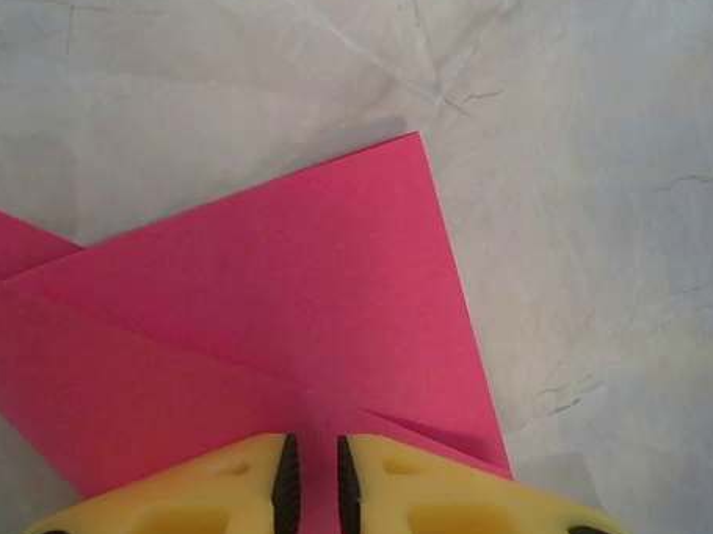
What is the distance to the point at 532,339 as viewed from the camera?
0.413 ft

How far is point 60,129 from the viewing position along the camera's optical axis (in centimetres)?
7.5

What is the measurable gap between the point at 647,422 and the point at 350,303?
0.093 m

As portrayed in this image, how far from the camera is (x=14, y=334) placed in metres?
0.070

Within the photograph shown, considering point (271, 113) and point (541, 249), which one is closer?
point (271, 113)

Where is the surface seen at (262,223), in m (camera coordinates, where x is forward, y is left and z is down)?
(0.086, 0.013, -0.006)

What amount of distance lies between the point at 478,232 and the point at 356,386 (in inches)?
1.51

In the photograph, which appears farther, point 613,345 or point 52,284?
point 613,345

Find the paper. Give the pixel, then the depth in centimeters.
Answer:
[273, 276], 8.7 centimeters

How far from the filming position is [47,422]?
7.4cm

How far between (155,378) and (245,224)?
24 mm

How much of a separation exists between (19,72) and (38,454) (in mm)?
48

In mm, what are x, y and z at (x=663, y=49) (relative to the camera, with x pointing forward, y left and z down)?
(144, -71, -50)

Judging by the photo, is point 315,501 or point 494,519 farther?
point 315,501

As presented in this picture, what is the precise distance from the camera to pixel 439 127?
0.109m

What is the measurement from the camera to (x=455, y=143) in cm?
11.1

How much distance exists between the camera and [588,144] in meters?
0.131

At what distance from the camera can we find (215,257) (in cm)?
8.3
